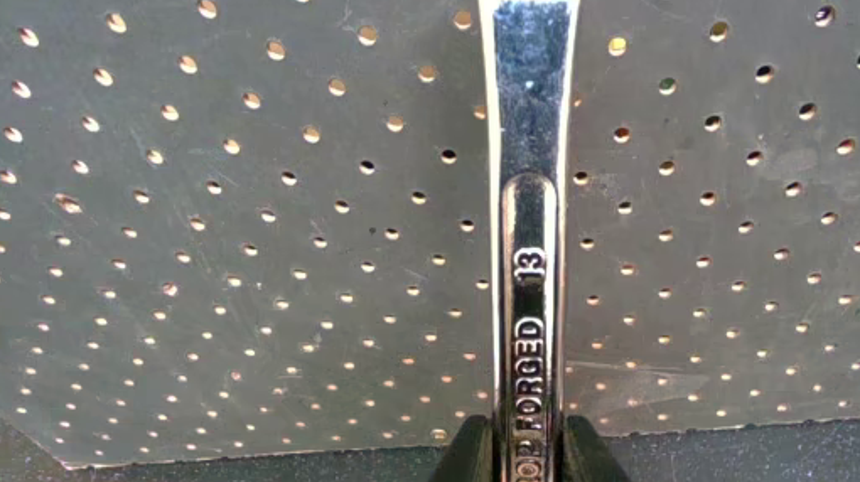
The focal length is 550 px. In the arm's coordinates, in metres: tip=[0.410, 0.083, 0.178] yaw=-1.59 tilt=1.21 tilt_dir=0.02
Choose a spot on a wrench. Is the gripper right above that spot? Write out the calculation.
Wrench: at (525, 198)
Spot straight below the gripper: (514, 451)
Error right in the image: about 0.006 m
Error up in the image: about 0.019 m
Image right, in the arm's axes = (cos(yaw), sin(yaw)) = (cos(-1.59), sin(-1.59)) = (-0.019, -1.000)
Image up, in the arm's axes = (-sin(yaw), cos(yaw)) = (1.000, -0.019)
Move = error right * image right + error up * image up = 0.006 * (-0.019, -1.000) + 0.019 * (1.000, -0.019) = (0.019, -0.006) m
Target = tip + move = (0.410, 0.083) + (0.019, -0.006) = (0.429, 0.077) m
Distance to move = sqrt(0.019^2 + (-0.006)^2) = 0.01992 m
Lined up (within 0.02 m)? 0.01992 < 0.02, so yes
